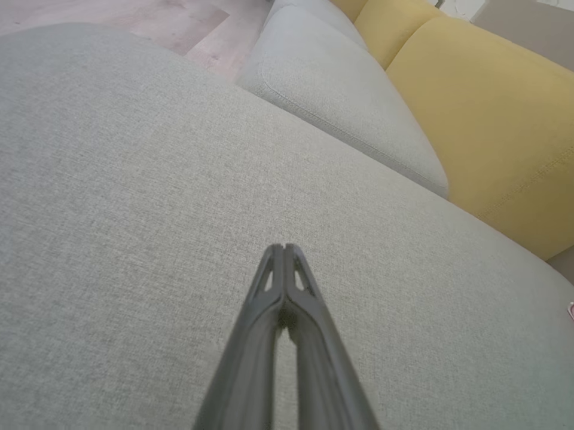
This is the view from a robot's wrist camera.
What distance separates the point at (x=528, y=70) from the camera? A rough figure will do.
Approximately 74 cm.

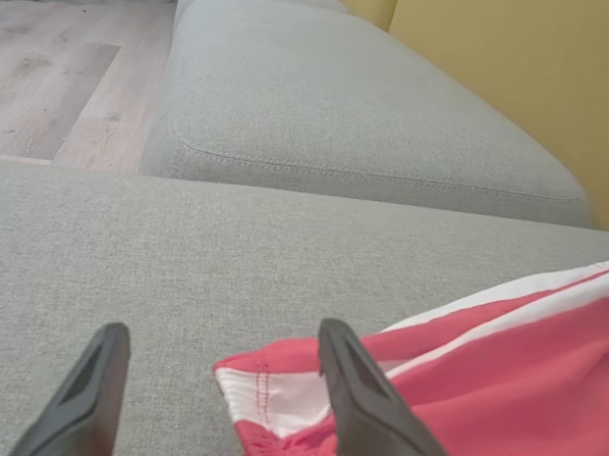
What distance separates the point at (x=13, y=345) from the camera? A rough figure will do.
Approximately 19 cm.

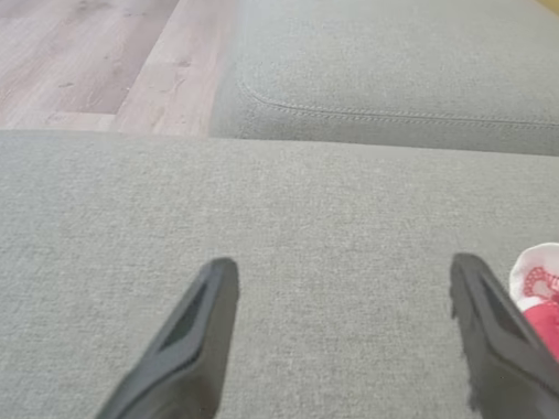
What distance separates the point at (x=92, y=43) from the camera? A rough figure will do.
Approximately 160 cm.

